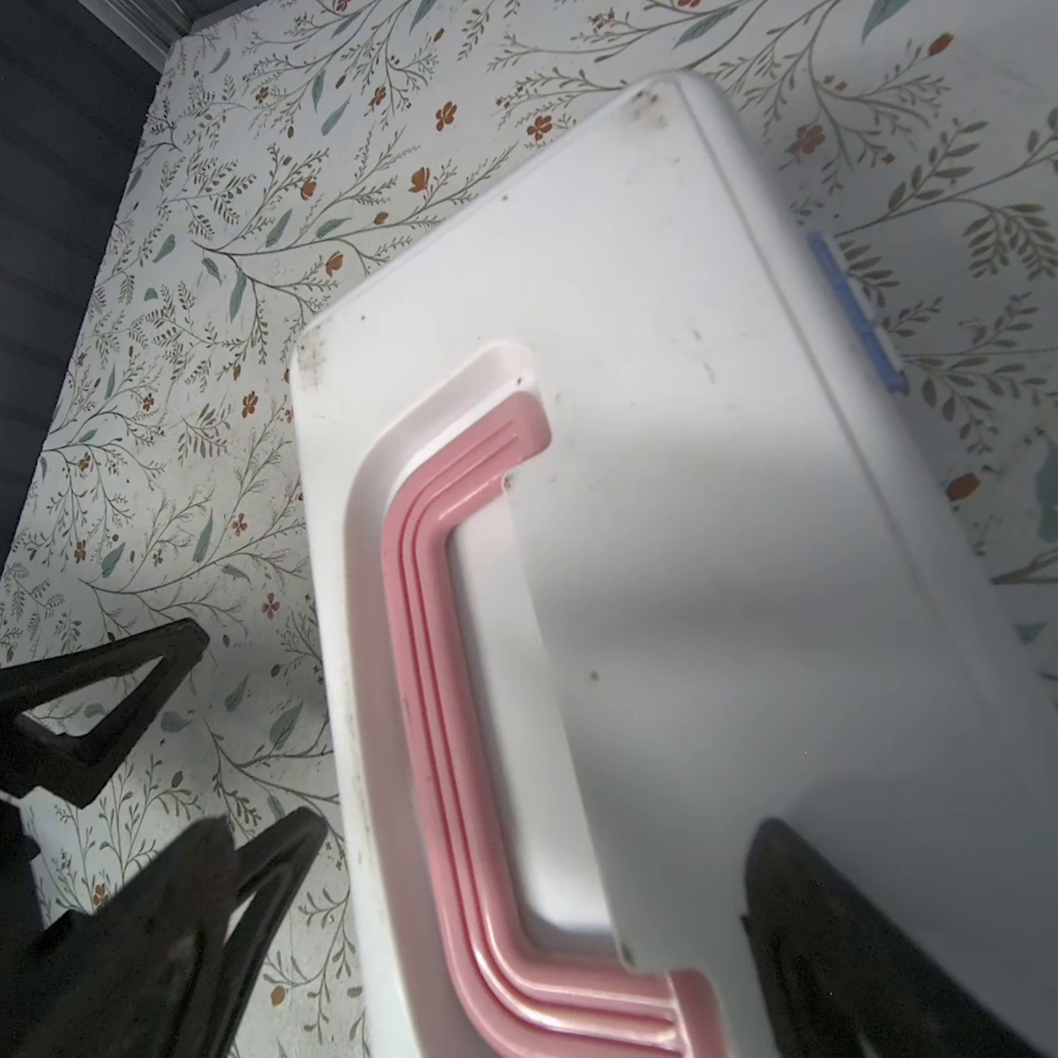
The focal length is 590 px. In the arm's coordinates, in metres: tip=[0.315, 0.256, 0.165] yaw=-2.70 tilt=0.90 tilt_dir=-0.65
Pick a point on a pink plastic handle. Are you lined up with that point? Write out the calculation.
Pink plastic handle: at (547, 1004)
Spot straight below the gripper: (565, 822)
Error right in the picture: about -0.004 m
Error up in the picture: about -0.030 m
Picture right, in the arm's axes = (cos(yaw), sin(yaw)) = (cos(-2.70), sin(-2.70)) = (-0.904, -0.427)
Picture up, in the arm's axes = (-sin(yaw), cos(yaw)) = (0.427, -0.904)
Move = error right * picture right + error up * picture up = -0.004 * (-0.904, -0.427) + (-0.030) * (0.427, -0.904) = (-0.009, 0.029) m
Goal = tip + move = (0.315, 0.256) + (-0.009, 0.029) = (0.306, 0.285) m
Distance to move = sqrt((-0.009)^2 + 0.029^2) = 0.030 m
Lined up (within 0.02 m)? 0.030 >= 0.02, so no
